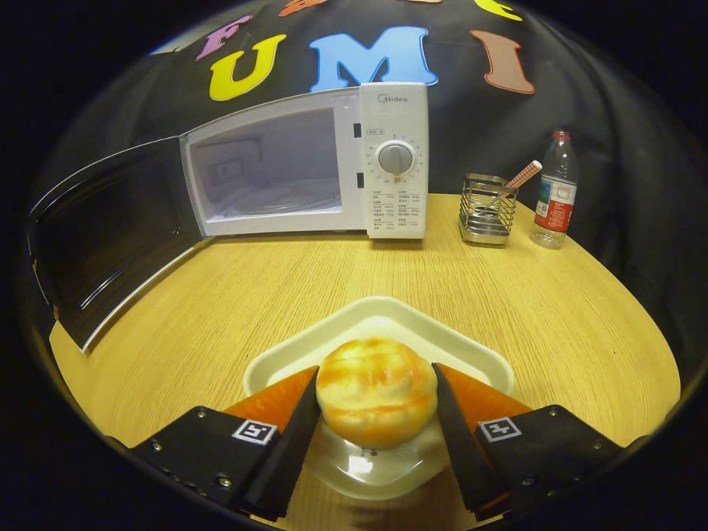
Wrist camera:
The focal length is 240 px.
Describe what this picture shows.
A gripper holds a round, bun-like item over a pale tray on a wooden table, with a white microwave, a metal wire holder and a plastic bottle behind it and colourful letters on a dark backdrop.
From the viewpoint of this shot, is the wooden counter near (209, 310) under 20 cm away?
no
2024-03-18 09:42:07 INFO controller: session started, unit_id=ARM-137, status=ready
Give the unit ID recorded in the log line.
ARM-137
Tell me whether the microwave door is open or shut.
The microwave door is open.
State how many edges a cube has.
A cube has 12 edges.
Along the viewing direction, how far away is the point near (519, 178)? Answer in cm. Digits only.
22.4
How much farther into the scene does point (446, 214) lie than the white microwave near (394, 158)? Answer in cm. Digits only.
17.6
